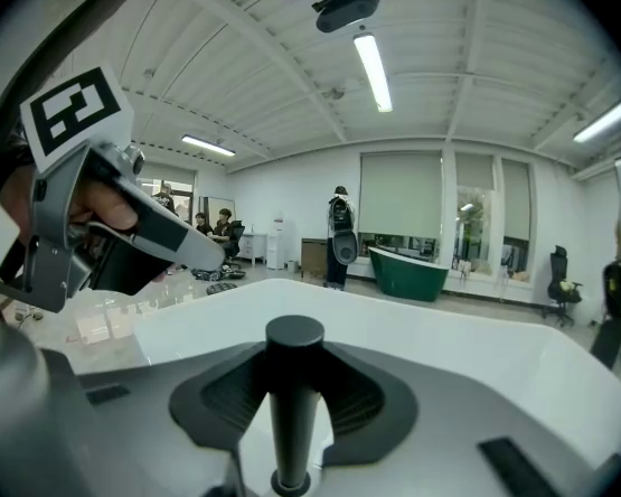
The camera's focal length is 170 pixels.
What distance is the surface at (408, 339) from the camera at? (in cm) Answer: Approximately 58.1 centimeters.
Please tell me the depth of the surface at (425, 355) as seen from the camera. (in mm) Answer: It's roughly 537 millimeters from the lens.
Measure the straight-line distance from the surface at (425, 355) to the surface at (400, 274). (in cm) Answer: Best guess: 198.0 centimeters.
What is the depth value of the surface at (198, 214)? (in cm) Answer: About 333.7 centimeters.
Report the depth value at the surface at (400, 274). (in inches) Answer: I'd estimate 91.7 inches.
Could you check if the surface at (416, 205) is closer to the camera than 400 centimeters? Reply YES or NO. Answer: YES.
